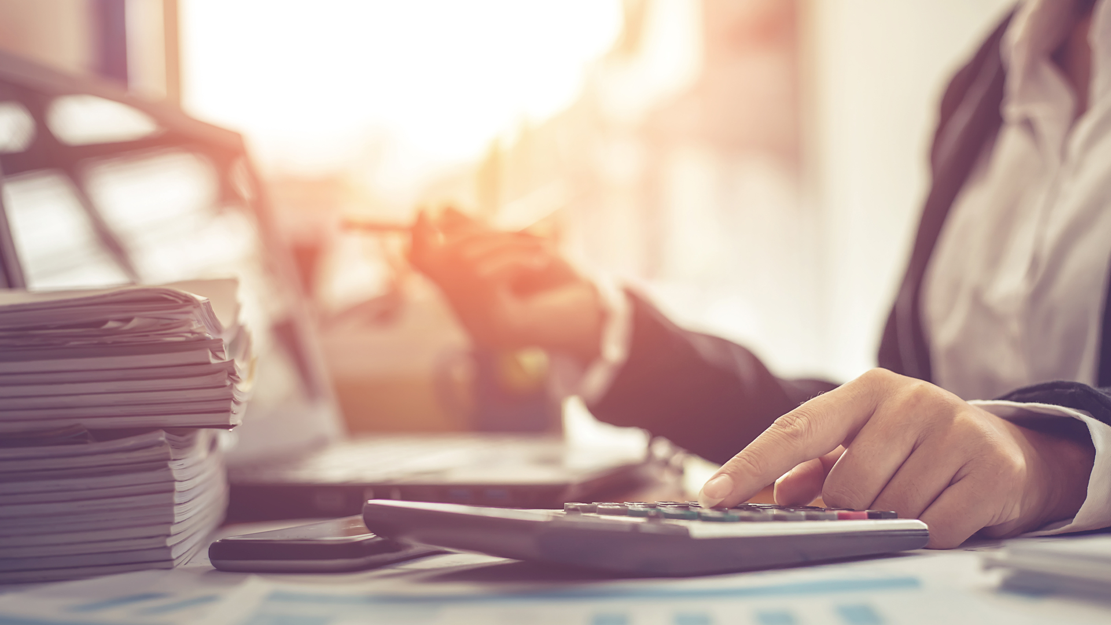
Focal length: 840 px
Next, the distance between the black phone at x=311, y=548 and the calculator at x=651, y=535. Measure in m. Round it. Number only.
0.11
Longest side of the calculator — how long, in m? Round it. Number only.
0.16
